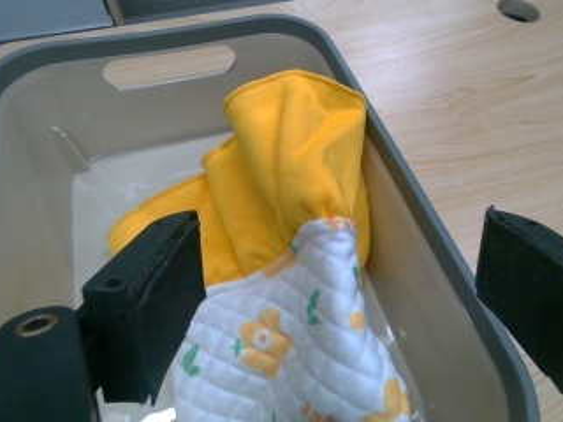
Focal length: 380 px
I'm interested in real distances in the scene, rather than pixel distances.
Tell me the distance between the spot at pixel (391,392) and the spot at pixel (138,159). about 236 millimetres
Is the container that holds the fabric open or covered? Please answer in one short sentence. The container is open.
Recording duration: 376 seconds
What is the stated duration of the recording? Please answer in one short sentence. The stated duration of the recording is 376 seconds.
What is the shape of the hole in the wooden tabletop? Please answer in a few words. Round.
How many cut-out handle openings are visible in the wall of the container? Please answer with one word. One
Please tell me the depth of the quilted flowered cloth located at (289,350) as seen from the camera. about 167 millimetres
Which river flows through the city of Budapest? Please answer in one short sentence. The Danube flows through Budapest.
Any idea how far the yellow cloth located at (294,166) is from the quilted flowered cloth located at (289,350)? about 81 millimetres
